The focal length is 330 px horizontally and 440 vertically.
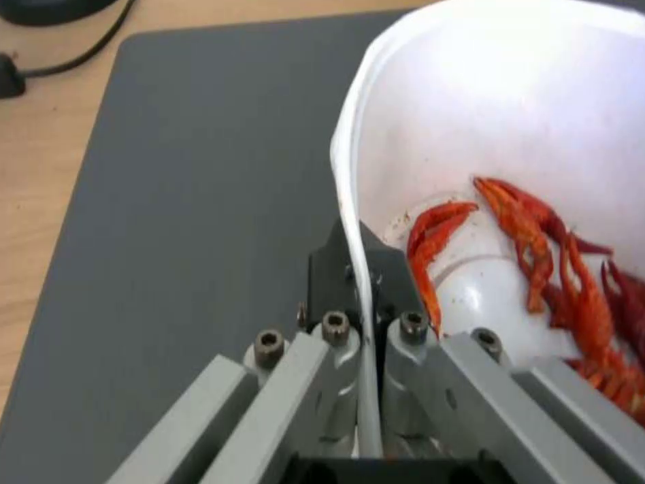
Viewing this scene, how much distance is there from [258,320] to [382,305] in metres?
0.12

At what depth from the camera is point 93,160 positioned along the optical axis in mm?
263

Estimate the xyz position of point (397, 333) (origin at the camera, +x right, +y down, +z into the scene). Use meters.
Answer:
(0.021, 0.020, 0.095)

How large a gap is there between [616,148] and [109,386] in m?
0.30

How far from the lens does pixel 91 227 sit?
23.3 cm

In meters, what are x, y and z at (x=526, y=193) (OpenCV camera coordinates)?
(0.134, -0.024, 0.218)

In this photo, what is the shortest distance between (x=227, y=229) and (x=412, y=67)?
5.68 inches

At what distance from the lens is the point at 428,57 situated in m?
0.18

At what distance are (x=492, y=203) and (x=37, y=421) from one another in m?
0.28

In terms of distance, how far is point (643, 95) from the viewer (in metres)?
0.17

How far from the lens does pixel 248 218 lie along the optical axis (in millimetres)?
240

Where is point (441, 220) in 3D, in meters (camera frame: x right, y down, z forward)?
(0.078, -0.010, 0.219)

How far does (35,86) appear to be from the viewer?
0.31 meters

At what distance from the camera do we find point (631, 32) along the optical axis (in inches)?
6.46

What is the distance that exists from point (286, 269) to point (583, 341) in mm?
178

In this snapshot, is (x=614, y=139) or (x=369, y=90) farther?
(x=614, y=139)

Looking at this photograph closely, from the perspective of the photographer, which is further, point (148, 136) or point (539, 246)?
point (148, 136)

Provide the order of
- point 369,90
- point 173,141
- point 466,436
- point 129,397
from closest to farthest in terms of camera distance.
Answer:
point 466,436 < point 369,90 < point 129,397 < point 173,141

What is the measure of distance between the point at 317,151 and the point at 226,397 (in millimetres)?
214

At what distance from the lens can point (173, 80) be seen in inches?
12.45

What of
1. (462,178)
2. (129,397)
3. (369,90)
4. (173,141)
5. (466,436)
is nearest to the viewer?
(466,436)

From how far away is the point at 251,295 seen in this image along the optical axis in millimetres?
212
